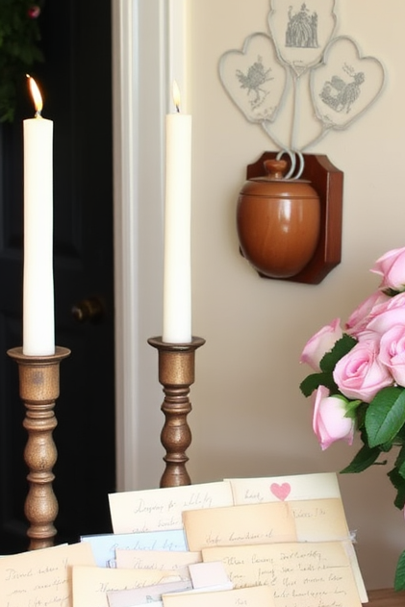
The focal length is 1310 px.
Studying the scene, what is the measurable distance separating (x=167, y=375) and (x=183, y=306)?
0.08m

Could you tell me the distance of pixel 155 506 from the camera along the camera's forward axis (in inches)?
55.0

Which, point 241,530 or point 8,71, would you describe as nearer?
point 241,530

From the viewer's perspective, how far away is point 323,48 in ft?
5.92

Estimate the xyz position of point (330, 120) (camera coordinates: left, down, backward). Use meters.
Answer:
(-0.18, -0.25, -1.81)

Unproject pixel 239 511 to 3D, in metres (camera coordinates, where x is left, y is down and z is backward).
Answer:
(-0.04, 0.23, -1.42)

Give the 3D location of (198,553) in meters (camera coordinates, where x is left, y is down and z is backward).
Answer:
(0.00, 0.27, -1.39)

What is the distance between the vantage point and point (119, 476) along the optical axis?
2.31 m

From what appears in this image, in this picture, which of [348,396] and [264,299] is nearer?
[348,396]

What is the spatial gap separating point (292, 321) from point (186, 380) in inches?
17.7

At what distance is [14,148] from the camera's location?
2.98 meters

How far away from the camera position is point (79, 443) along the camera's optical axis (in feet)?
9.27

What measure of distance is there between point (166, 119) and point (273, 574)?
498 mm

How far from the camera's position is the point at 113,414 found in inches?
107

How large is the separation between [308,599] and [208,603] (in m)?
0.12

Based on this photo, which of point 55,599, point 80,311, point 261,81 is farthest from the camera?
point 80,311

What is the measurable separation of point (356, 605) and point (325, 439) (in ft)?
0.61

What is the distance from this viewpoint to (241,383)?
196 centimetres

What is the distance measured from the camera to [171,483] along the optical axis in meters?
1.51

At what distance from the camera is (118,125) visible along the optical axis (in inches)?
80.2

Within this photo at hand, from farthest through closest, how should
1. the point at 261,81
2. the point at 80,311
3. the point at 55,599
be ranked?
the point at 80,311
the point at 261,81
the point at 55,599

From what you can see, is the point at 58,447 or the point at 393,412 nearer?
the point at 393,412

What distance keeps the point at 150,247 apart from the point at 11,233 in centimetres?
113
